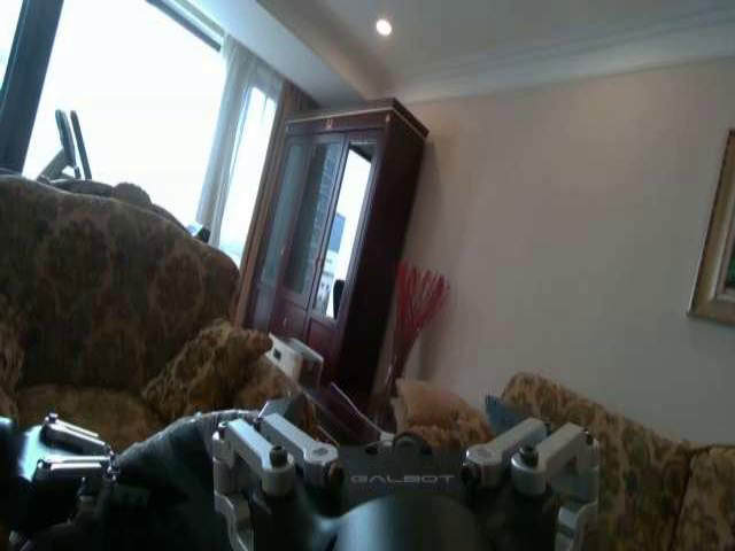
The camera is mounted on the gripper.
Looking through the camera, the spot at (6,254) is about 1.30 m away.
For the spot at (214,336) versus the spot at (98,105), the deeper object is the spot at (98,105).
Judging by eye, the spot at (487,372) is 2.34 m from the camera.
The spot at (417,403) is at a depth of 2.02 m.
Straight-line distance, the spot at (6,254) to the spot at (122,203): 0.40 m.
As the crow flies, the spot at (417,403) to the spot at (24,145) is 3.46 m.
